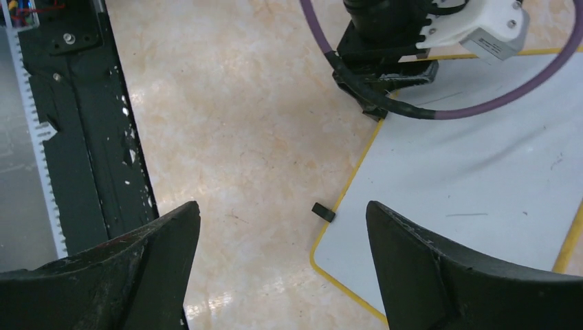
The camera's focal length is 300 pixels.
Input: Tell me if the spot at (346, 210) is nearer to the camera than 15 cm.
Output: No
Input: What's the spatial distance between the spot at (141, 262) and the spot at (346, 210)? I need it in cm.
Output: Best guess: 32.2 cm.
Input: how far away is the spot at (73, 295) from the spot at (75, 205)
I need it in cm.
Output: About 39.6 cm, straight-line.
